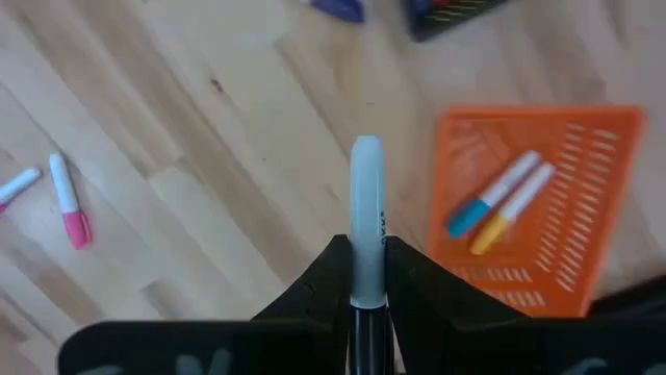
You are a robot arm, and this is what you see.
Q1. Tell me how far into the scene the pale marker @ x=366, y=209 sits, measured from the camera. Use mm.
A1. About 99 millimeters

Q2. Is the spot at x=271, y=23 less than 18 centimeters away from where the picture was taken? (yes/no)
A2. No

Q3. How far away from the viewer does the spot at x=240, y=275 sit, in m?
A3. About 0.311 meters

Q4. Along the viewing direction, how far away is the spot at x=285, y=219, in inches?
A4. About 11.3 inches

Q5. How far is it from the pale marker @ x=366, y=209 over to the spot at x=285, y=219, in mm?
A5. About 196 millimeters

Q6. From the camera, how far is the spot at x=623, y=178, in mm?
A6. About 199 millimeters

